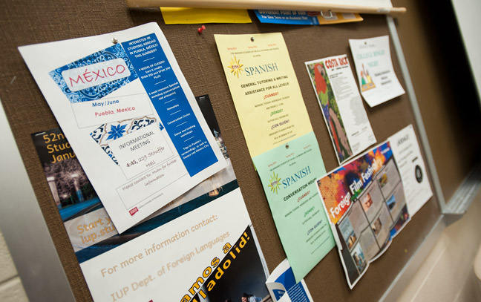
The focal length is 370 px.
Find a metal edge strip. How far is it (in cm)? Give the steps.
Pixel: (417, 113)
Endpoints: (389, 15), (444, 211)
Size in pixels = √((444 − 389)² + (211 − 15)²) = 204 px
True size ≈ 72.3 cm
Distance from the camera = focal length × true size ÷ size in pixels = 370 × 72.3 ÷ 204 = 131.1 cm
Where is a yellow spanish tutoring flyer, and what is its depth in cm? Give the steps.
Pixel: (263, 89)
Endpoints: (244, 35), (283, 142)
Size in pixels = √((283 − 244)² + (142 − 35)²) = 114 px
True size ≈ 24.1 cm
Distance from the camera = focal length × true size ÷ size in pixels = 370 × 24.1 ÷ 114 = 78.2 cm
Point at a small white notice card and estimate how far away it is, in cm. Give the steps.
Pixel: (375, 70)
Endpoints: (366, 38), (384, 102)
Size in pixels = √((384 − 366)² + (102 − 38)²) = 66 px
True size ≈ 20.3 cm
Distance from the camera = focal length × true size ÷ size in pixels = 370 × 20.3 ÷ 66 = 113.8 cm
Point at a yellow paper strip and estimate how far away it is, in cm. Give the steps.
Pixel: (204, 15)
Endpoints: (162, 15), (249, 17)
Size in pixels = √((249 − 162)² + (17 − 15)²) = 87 px
True size ≈ 16.9 cm
Distance from the camera = focal length × true size ÷ size in pixels = 370 × 16.9 ÷ 87 = 71.9 cm
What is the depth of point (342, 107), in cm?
98.7
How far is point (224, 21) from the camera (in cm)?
75.1
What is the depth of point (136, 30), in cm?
62.7
